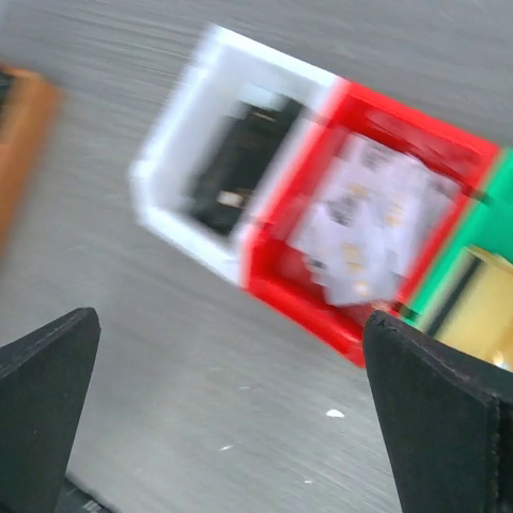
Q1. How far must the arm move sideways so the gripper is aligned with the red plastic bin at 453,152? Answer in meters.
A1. right: 0.155

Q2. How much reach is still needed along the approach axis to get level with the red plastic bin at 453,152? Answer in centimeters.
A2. 18.1

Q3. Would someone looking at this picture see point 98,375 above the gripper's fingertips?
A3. no

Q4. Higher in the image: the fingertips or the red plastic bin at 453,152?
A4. the red plastic bin at 453,152

